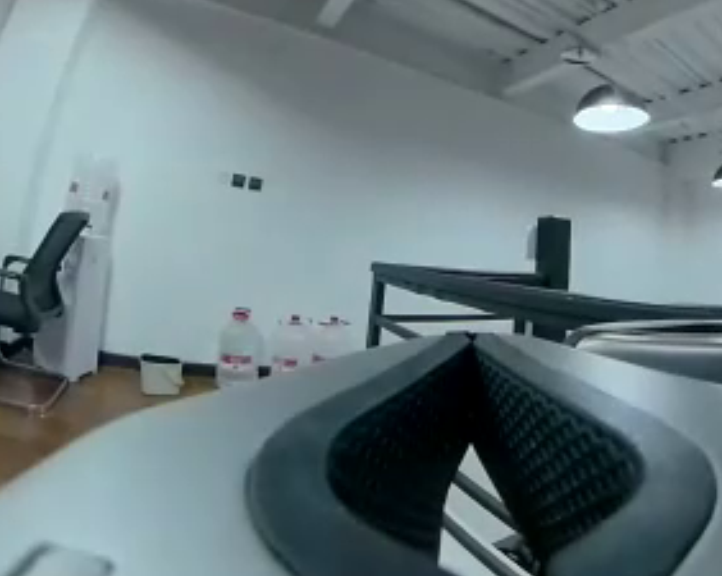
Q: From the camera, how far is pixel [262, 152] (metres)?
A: 2.727 metres
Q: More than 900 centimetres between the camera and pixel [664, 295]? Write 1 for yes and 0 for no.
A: 0
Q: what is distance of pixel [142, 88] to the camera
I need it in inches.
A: 93.7 inches
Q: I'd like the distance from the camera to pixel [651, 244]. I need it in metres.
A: 4.309 metres
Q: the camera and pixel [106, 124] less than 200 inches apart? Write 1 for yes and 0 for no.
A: 1
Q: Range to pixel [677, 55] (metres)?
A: 2.233 metres
